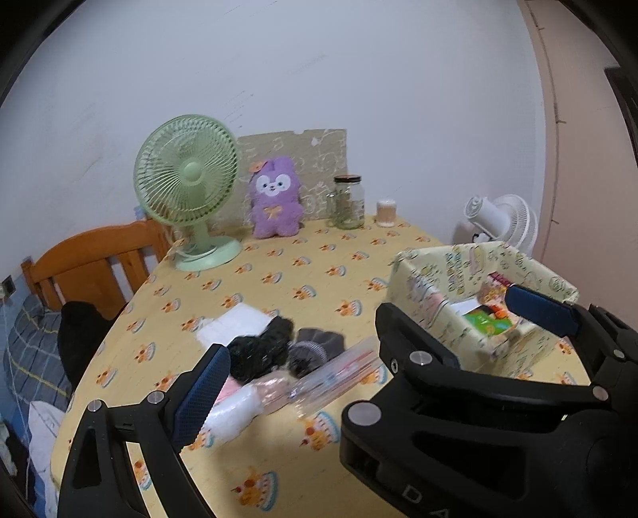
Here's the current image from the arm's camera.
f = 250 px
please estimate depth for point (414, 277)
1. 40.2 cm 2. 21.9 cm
2
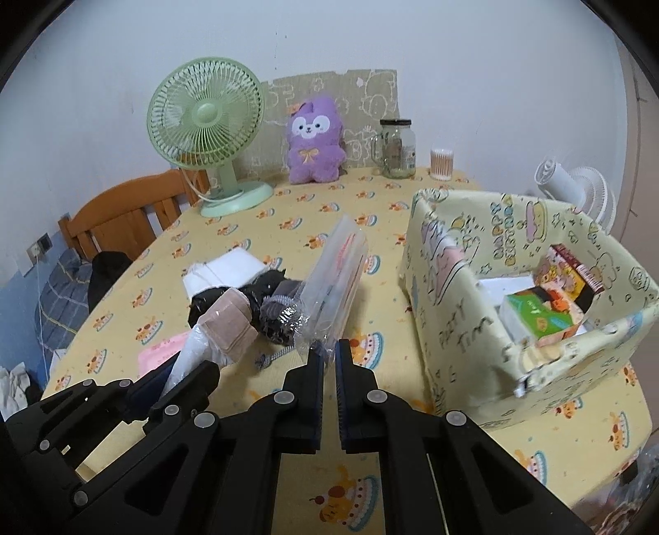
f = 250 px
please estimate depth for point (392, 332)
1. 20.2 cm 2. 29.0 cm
1
